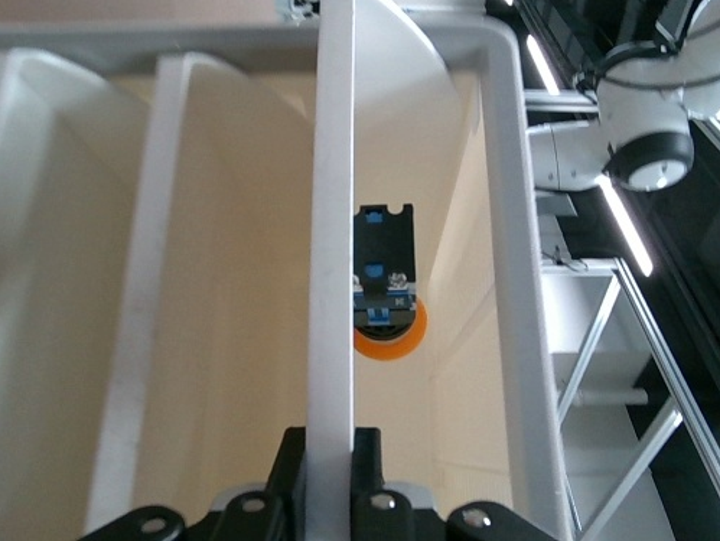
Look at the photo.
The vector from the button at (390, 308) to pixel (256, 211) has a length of 10 centimetres.
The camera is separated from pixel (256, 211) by 30 centimetres.
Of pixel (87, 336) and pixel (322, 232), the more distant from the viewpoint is pixel (87, 336).
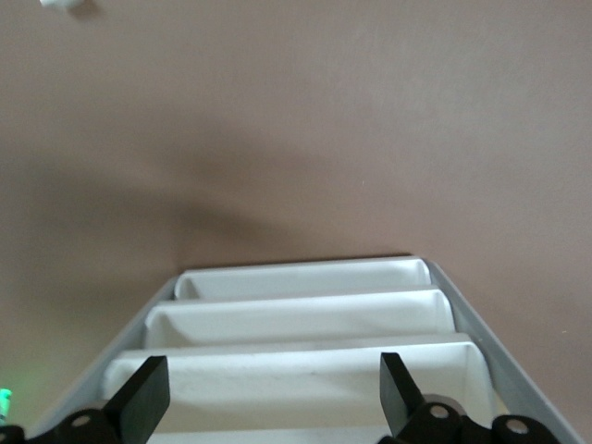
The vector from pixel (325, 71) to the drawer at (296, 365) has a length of 25 centimetres.
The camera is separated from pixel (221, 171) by 36 centimetres.
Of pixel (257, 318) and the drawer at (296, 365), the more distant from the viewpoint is pixel (257, 318).
